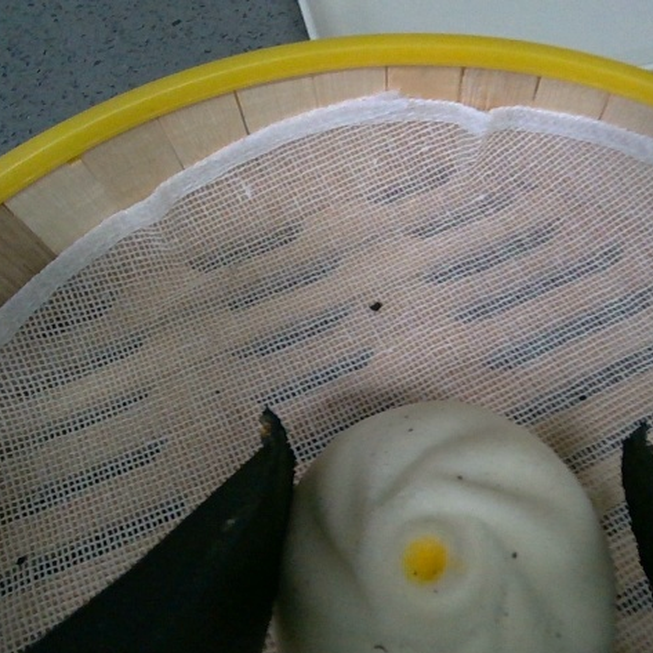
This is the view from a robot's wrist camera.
### How far up or down in the gripper frame must the TCP shift to be aligned with the wooden steamer basket near [40, 196]? Tell me briefly.
0.039 m up.

### Is the tool tip left of the wooden steamer basket near [40, 196]?
No

### How far does the hand have to reach forward to get level with the wooden steamer basket near [40, 196]? Tell me briefly.
0.032 m forward.

